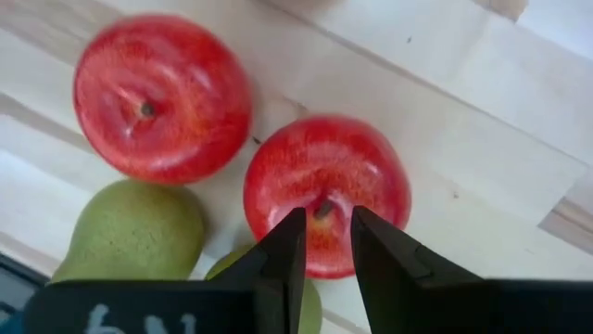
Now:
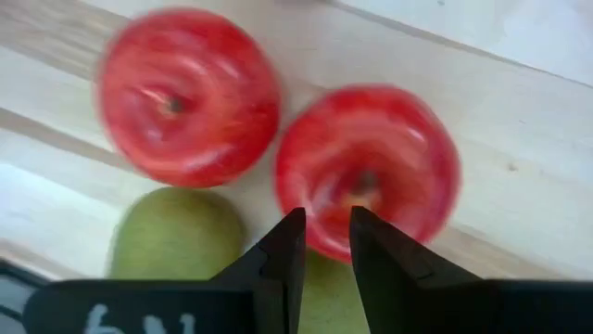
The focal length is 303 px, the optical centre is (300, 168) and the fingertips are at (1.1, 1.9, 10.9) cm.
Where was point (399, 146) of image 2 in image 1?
[359, 177]
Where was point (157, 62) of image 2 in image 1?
[134, 66]
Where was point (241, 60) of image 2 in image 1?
[216, 74]
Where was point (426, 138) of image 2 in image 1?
[382, 173]
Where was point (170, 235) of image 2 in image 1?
[133, 225]
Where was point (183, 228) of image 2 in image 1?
[147, 220]
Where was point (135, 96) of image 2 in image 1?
[109, 94]
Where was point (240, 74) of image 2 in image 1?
[213, 87]
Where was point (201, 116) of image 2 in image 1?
[172, 121]
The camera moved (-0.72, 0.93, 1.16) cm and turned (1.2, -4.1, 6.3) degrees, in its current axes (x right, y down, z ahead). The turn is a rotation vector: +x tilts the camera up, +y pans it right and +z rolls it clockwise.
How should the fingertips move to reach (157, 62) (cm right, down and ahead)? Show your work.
In image 1: (134, 66)
Lens distortion: small
Without the rotation = (134, 66) rotated by (-1.2, 4.1, -6.3) degrees = (153, 93)
Disparity in y = 93 - 62 = 31 px
Pixels from centre = 93 - 168 = -75 px
Depth = (focal length * move down - pixels from centre * move ahead) / disparity = (303 * 0.93 - (-75) * 1.16) / 31 = (281.79 - (-87)) / 31 = 368.79 / 31 = 11.9 cm
Right of the camera = (x - centre x) * depth / focal length = (157 - 300) * 11.9 / 303 = -5.6 cm
Down from the camera = (y - centre y) * depth / focal length = (62 - 168) * 11.9 / 303 = -4.2 cm
Offset = (right, down, depth) - fingertips = (-5.6, -4.2, 11.9) - (1.1, 1.9, 10.9) = (-6.7, -6.1, 1.0) cm
Would closing now pinch that exact spot? no
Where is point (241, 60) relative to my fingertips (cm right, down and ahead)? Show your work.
In image 1: (216, 74)
Lens distortion: small
Without the rotation = (216, 74) rotated by (-1.2, 4.1, -6.3) degrees = (230, 91)
Disparity in y = 91 - 60 = 31 px
Pixels from centre = 91 - 168 = -77 px
Depth = (focal length * move down - pixels from centre * move ahead) / disparity = (303 * 0.93 - (-77) * 1.16) / 31 = (281.79 - (-89.32)) / 31 = 371.11 / 31 = 12.0 cm
Right of the camera = (x - centre x) * depth / focal length = (241 - 300) * 12.0 / 303 = -2.3 cm
Down from the camera = (y - centre y) * depth / focal length = (60 - 168) * 12.0 / 303 = -4.3 cm
Offset = (right, down, depth) - fingertips = (-2.3, -4.3, 12.0) - (1.1, 1.9, 10.9) = (-3.4, -6.2, 1.1) cm
Would closing now pinch that exact spot? no
